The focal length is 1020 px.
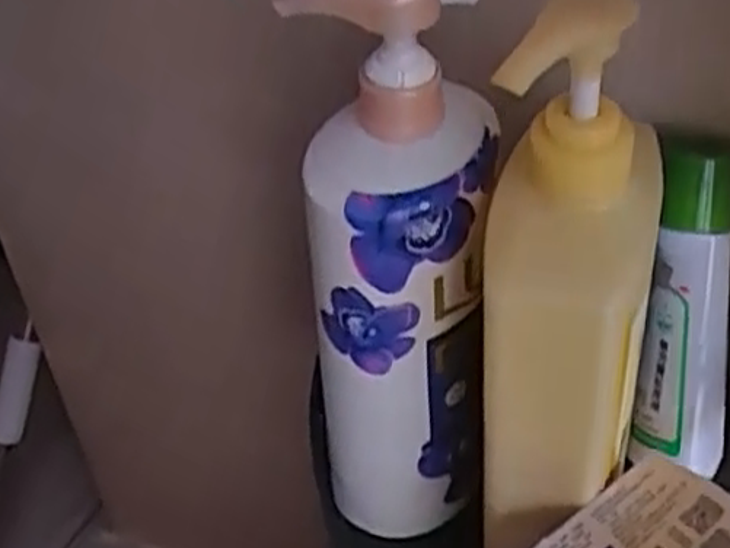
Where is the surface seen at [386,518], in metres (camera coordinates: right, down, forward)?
(0.011, 0.122, 0.510)

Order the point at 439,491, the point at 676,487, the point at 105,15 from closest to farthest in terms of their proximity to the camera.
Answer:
1. the point at 676,487
2. the point at 439,491
3. the point at 105,15

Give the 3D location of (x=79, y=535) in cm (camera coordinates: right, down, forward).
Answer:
(-32.5, 29.8, 119.4)

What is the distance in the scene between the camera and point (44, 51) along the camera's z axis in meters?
0.633

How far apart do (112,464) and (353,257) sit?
76.4 cm

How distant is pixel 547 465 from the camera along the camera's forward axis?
398mm

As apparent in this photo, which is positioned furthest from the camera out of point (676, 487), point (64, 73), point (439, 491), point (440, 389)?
point (64, 73)

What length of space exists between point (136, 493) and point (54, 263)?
13.62 inches

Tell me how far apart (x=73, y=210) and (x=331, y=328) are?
420mm

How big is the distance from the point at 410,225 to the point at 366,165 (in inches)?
1.21

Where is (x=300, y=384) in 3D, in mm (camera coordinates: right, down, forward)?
(-46, 80, 747)

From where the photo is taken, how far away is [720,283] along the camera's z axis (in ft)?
1.565

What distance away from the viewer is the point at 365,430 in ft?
1.554

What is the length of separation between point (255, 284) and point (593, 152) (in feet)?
1.273

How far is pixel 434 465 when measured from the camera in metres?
0.479

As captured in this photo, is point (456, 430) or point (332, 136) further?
point (456, 430)

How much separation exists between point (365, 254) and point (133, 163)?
1.161 ft

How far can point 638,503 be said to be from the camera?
0.384 meters

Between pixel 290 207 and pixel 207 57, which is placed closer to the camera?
pixel 207 57

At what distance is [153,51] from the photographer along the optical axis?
566 mm

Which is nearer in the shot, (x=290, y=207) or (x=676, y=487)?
(x=676, y=487)

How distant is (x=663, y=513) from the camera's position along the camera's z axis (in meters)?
0.374

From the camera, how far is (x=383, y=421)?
18.30 inches
